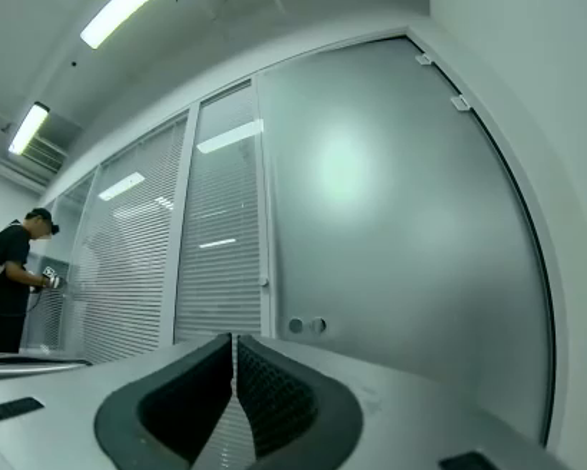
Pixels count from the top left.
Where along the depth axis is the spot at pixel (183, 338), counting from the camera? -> 72 cm.
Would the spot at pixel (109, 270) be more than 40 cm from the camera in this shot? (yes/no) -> Yes.
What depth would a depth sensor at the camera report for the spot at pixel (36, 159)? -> 176 cm.
